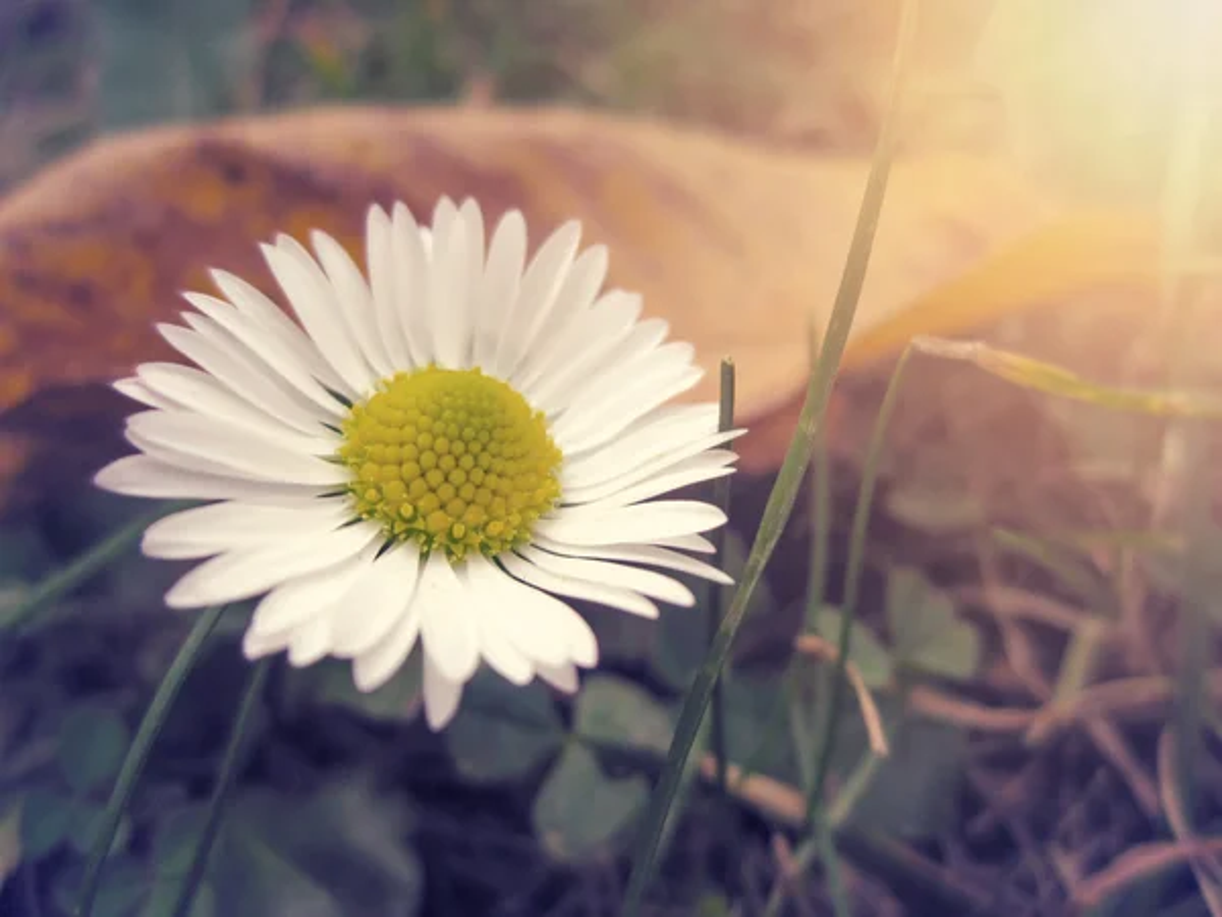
- depth of the flower disc florets: 6.0 cm
- the blade of grass located at (856, 581) z-depth: 6.7 cm
- the daisy flower depth from viewpoint: 6.0 cm
